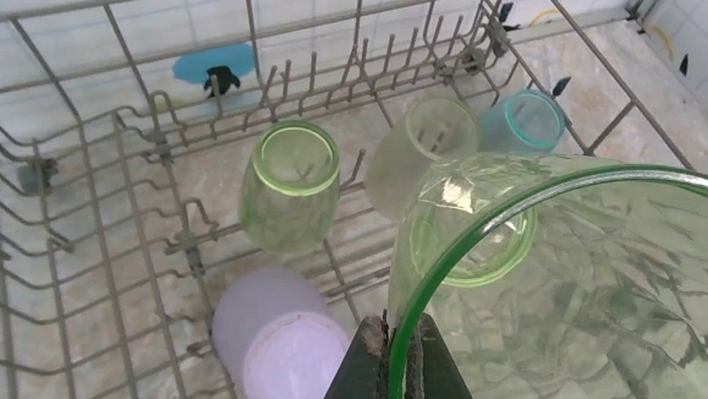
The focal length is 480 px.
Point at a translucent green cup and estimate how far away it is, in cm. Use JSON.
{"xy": [289, 196], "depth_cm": 33.8}
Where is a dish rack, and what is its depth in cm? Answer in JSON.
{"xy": [124, 241], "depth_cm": 42.7}
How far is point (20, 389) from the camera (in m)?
0.355
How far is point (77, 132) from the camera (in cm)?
47.3
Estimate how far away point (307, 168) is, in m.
0.349
